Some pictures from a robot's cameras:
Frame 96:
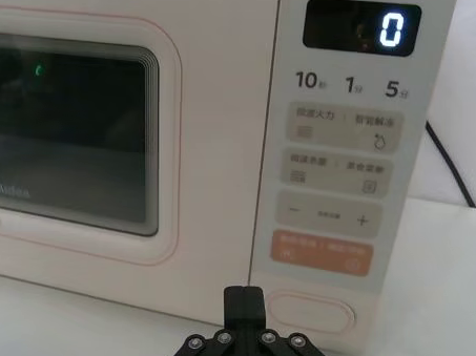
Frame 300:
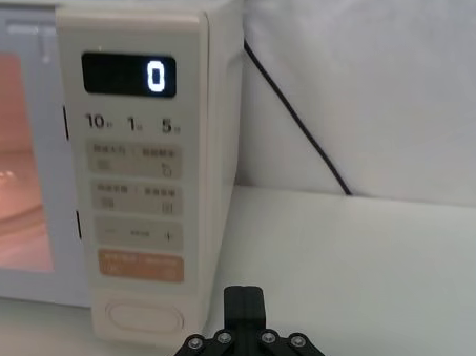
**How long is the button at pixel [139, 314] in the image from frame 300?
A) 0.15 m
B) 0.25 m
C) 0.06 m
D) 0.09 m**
C

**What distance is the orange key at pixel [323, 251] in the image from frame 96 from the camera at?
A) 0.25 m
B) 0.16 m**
A

